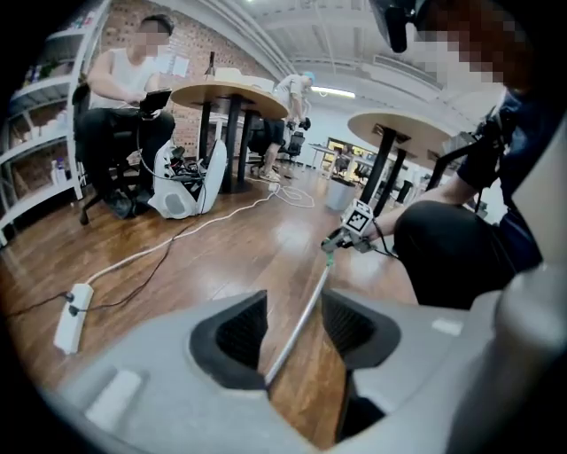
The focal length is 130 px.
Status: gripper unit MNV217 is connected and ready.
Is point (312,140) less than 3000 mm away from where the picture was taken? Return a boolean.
false
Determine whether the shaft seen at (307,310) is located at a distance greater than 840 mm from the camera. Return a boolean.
false
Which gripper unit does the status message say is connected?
Unit MNV217
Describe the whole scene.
This is a fisheye view of an indoor workspace with a wooden floor, round tables and a brick wall. A person sits on a chair at the left holding a dark device, another person crouches at the right, and someone else is bent over in the background. Gripper jaws are in the foreground near a thin pale rod or cord, and a white power strip lies on the floor.
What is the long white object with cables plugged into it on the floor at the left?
It is a power strip.
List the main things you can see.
There are people, round tables, chairs, shelves, a power strip, cables, a bin and gripper jaws.
